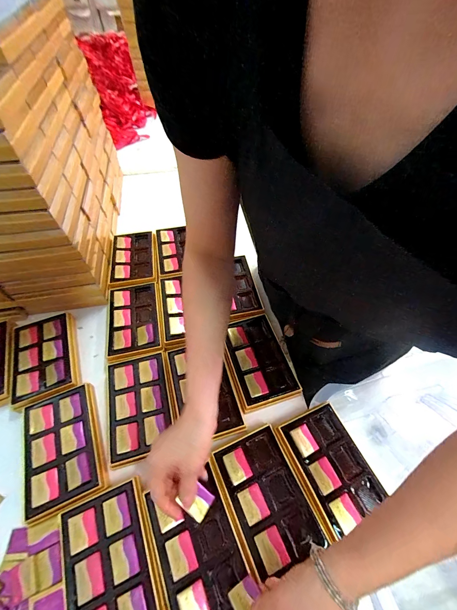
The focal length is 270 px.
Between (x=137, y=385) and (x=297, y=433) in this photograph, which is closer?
(x=297, y=433)

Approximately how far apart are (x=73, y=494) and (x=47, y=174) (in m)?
0.473

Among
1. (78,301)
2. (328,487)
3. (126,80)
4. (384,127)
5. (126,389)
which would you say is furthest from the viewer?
(126,80)

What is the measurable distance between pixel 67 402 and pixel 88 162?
0.505 m

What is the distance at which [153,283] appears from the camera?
595 millimetres

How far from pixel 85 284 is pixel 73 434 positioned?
0.281 metres

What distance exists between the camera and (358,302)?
28.5 cm

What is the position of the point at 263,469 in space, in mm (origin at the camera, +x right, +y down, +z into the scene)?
(50, 240, 388)

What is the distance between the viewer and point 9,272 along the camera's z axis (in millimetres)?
485

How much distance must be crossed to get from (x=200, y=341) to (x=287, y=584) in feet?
0.848

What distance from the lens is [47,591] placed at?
331mm

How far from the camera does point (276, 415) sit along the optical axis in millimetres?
459

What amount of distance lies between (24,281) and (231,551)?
562 millimetres

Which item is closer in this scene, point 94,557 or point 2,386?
point 94,557

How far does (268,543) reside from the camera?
34.1 cm

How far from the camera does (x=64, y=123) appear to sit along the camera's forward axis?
0.503 m

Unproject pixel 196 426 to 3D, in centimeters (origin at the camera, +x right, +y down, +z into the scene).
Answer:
(-3.8, 14.4, 31.4)

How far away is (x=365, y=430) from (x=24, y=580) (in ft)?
2.769

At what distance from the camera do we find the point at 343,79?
5.88 inches

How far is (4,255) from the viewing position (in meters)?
0.452

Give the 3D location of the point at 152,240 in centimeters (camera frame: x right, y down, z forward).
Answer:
(-19.4, -16.4, 67.5)

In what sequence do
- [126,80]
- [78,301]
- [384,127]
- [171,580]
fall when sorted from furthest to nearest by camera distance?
[126,80]
[78,301]
[171,580]
[384,127]

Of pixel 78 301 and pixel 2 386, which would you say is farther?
pixel 78 301
